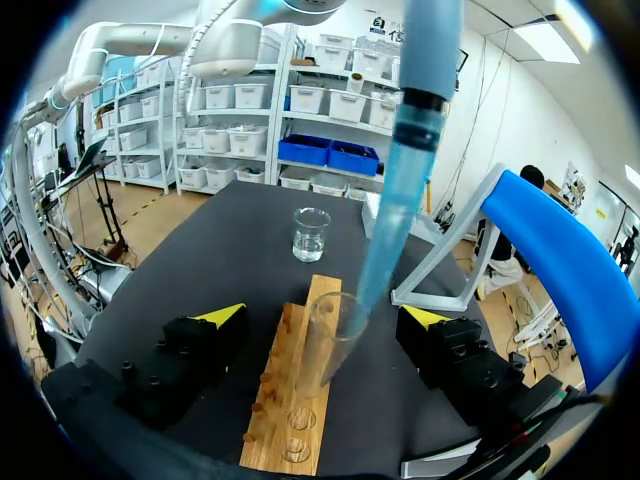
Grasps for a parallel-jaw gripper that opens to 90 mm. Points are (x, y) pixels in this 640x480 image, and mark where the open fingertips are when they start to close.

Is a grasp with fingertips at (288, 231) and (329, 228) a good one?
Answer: Yes

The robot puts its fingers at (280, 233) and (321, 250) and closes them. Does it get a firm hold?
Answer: No

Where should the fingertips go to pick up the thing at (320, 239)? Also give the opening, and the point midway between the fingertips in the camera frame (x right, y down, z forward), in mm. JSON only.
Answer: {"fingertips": [[287, 228], [333, 234]], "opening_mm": 84, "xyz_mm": [-25, -4, 385]}

